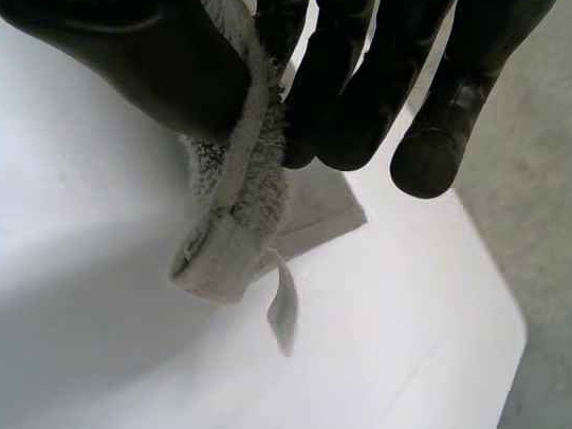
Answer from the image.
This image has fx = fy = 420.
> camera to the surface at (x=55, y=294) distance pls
Measured from the camera, the surface at (x=55, y=294) is 22.5 centimetres away.
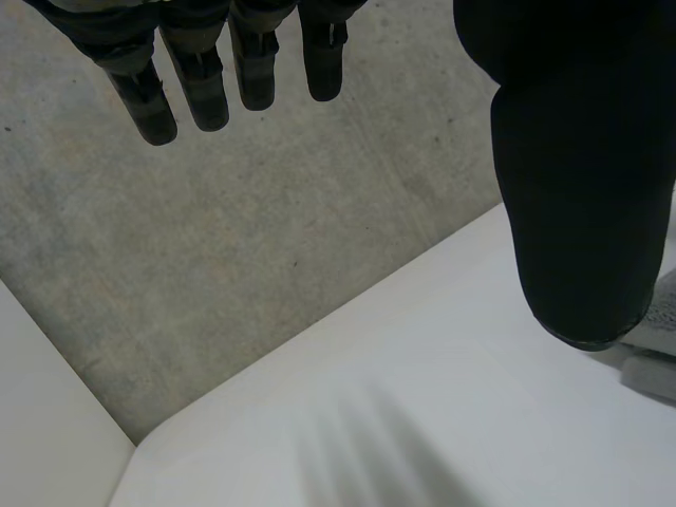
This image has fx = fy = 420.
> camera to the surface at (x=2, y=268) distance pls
Measured from the camera, the surface at (x=2, y=268) is 57.7 centimetres away.
